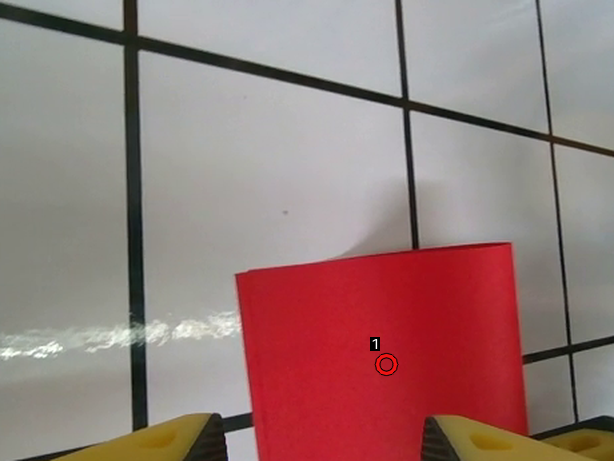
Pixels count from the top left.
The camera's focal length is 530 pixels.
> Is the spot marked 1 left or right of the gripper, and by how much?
2.0 centimeters to the right
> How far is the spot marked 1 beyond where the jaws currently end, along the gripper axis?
6.3 centimeters
